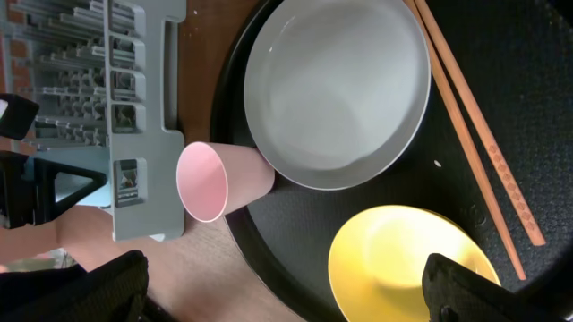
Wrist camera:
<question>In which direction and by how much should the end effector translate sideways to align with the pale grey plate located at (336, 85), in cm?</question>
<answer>right 4.8</answer>
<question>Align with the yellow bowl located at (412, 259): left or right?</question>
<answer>right</answer>
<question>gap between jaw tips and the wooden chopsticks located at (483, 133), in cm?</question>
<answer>18.9</answer>
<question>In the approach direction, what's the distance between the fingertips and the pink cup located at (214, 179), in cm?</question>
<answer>21.2</answer>
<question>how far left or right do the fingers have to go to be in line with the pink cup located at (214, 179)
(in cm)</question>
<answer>left 7.7</answer>
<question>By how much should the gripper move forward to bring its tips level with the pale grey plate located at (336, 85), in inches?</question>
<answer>8.2</answer>
